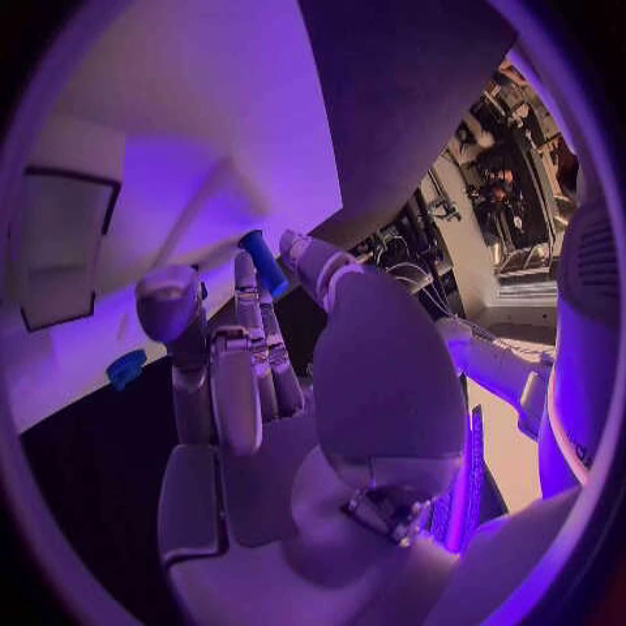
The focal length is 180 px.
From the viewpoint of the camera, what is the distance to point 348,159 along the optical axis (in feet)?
0.40

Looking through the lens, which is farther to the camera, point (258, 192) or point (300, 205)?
point (300, 205)

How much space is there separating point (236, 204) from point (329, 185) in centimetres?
9.0

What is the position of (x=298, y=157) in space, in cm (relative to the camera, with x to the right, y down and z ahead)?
(-0.6, -7.7, 9.1)

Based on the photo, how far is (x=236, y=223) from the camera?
0.11 m

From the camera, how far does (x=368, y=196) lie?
22.1 centimetres

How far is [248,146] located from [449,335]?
1.557 ft

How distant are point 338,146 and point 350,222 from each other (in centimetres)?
20.0

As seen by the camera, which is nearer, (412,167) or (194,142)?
(194,142)

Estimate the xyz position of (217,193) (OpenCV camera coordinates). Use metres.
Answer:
(-0.048, -0.051, 0.077)

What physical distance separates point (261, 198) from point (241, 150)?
40mm

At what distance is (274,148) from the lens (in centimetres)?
7.5

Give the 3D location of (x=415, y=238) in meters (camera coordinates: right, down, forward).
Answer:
(0.336, -0.187, 0.469)

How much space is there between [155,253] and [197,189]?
0.136ft

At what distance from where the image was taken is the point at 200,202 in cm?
7.3

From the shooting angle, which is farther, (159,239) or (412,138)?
(412,138)

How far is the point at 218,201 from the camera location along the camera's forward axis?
82 mm

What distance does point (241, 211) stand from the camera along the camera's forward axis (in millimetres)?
102

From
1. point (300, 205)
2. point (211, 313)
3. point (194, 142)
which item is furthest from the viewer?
point (211, 313)

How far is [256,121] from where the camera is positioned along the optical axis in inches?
2.22

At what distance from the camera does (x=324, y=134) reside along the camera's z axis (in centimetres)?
8.4

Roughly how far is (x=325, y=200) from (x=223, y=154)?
0.406 ft

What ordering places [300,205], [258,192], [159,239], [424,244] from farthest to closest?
1. [424,244]
2. [300,205]
3. [258,192]
4. [159,239]
